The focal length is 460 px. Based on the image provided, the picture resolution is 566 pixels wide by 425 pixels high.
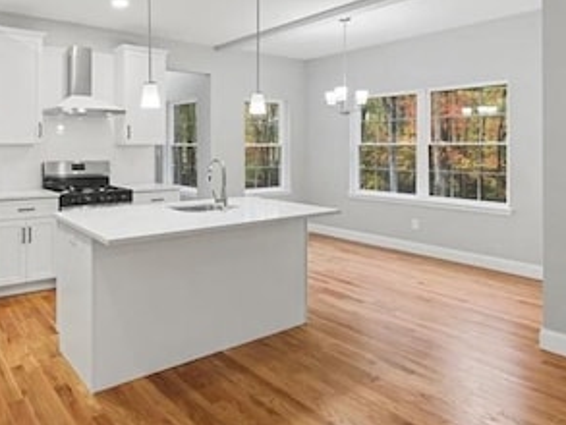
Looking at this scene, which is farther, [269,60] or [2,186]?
[269,60]

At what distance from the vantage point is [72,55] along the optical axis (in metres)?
4.20

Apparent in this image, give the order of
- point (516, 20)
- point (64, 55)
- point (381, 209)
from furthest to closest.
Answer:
point (381, 209), point (516, 20), point (64, 55)

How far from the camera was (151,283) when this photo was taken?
2743 millimetres

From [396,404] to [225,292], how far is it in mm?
1130

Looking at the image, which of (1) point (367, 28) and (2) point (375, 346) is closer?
(2) point (375, 346)

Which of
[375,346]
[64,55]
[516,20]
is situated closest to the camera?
[375,346]

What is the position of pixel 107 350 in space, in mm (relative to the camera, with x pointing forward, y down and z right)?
(2574, 784, -1027)

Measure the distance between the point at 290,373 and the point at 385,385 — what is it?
0.53 meters

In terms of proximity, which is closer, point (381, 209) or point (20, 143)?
point (20, 143)

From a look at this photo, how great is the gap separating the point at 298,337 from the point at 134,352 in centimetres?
131

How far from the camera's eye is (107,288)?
99.1 inches

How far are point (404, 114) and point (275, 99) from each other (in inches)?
69.9

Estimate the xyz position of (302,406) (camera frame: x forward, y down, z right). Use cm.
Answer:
(272, 101, 4)

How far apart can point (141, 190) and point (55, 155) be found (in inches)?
40.3

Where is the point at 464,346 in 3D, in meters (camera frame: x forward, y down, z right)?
(3.72, 0.86, 1.13)

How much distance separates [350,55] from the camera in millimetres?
6863

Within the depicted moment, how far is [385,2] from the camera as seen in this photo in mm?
4386

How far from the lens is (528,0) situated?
4939 millimetres

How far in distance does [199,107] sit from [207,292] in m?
3.91

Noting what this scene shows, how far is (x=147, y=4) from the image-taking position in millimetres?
4028

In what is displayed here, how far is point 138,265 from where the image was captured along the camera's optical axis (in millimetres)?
2649

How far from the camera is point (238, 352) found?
3267mm
